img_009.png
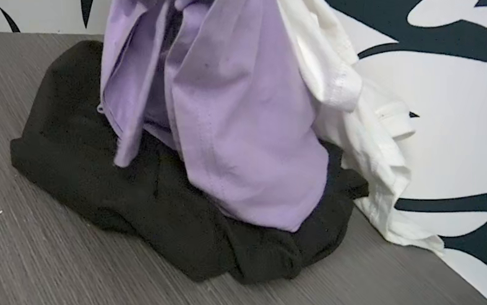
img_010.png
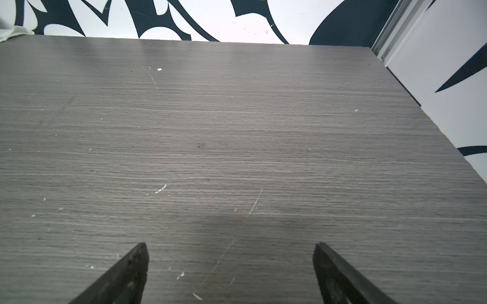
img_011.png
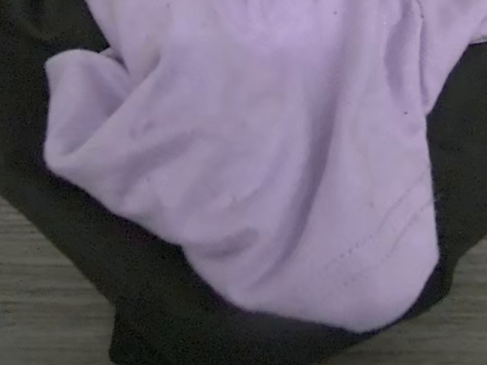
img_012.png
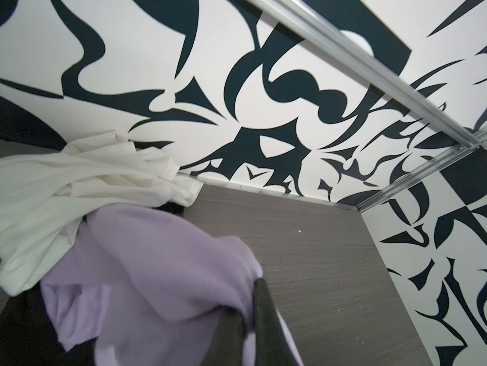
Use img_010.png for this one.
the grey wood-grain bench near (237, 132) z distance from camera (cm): 21.0
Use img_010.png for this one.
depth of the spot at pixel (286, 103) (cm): 24.7
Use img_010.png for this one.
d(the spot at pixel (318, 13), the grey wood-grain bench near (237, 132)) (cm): 31.1
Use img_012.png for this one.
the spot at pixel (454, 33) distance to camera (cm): 36.9
